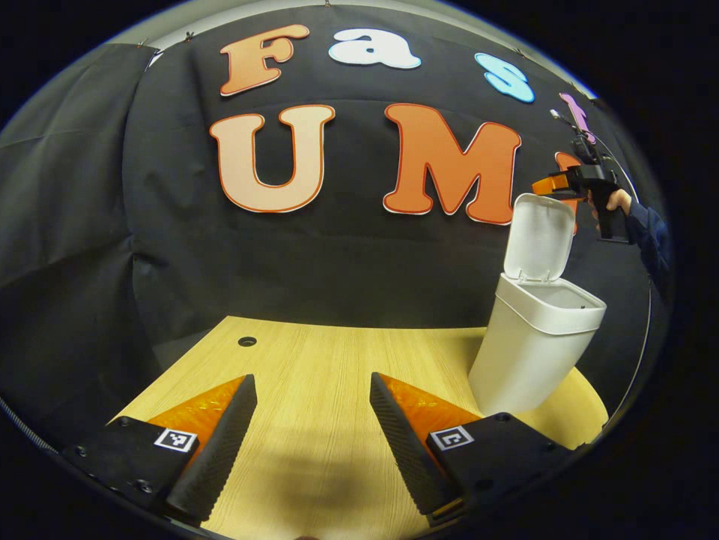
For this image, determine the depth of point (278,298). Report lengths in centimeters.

The depth is 61.8 cm.

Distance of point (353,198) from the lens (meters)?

That's 0.504 m.

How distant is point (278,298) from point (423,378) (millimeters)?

It's about 444 mm.

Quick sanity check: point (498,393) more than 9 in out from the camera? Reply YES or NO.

YES

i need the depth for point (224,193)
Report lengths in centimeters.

It's 47.7 cm away.

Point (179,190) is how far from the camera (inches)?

The camera is 16.4 in from point (179,190).

